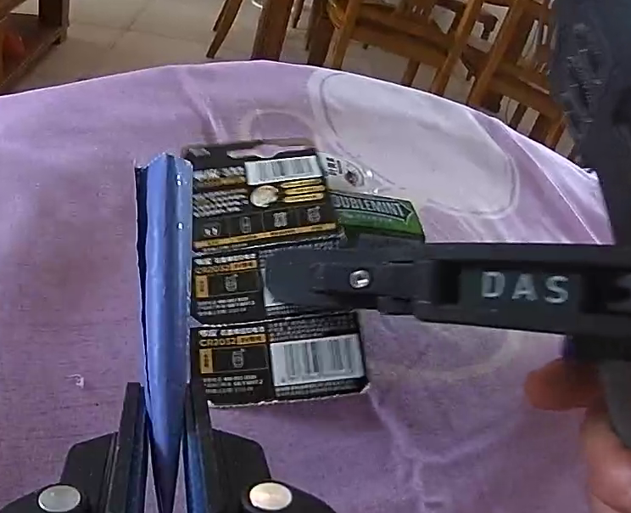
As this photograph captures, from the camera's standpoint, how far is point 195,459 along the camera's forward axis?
0.09m

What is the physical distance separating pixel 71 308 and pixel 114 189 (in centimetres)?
6.9

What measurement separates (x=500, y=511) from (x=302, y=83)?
28.8 centimetres

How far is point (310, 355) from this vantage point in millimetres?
168

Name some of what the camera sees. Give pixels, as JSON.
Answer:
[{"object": "upright blue sachet", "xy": [162, 290]}]

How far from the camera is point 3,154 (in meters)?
0.21

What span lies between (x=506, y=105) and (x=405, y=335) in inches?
109.74

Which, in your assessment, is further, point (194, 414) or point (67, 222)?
point (67, 222)

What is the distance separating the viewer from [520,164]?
38.1 centimetres

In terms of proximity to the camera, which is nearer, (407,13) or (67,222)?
(67,222)

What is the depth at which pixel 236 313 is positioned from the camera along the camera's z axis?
0.561 feet

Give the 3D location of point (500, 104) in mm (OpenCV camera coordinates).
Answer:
(1087, -832, 2758)

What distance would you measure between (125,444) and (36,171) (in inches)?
6.76

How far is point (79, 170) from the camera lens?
222 mm

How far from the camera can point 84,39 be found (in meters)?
2.03

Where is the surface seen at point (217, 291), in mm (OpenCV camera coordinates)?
(-33, 12, 173)

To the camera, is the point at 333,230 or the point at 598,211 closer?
the point at 333,230

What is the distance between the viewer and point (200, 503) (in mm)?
76
